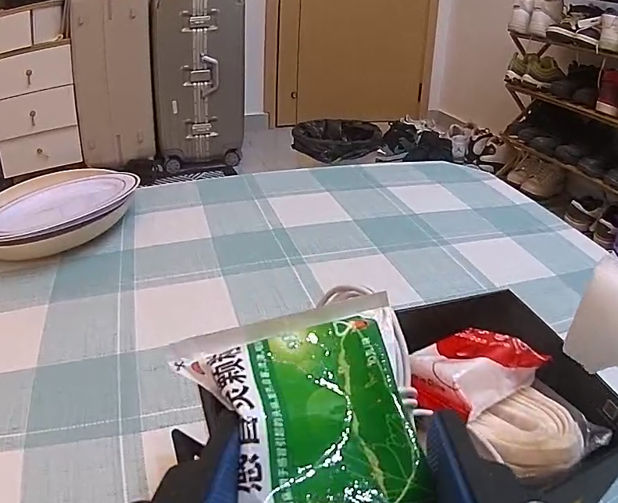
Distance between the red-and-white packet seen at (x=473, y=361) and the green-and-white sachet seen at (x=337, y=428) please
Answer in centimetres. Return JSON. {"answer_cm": 11.2}
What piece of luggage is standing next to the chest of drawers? A grey hard-shell suitcase
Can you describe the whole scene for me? A gripper holds a shiny packet over a table covered with a checked cloth, where an open box holds more items and some plates sit off to the left. Behind the table are drawers, luggage and a closed wooden door. Shoes fill a rack on the right and more are gathered on the floor.
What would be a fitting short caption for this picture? Picking up a green packet at the table
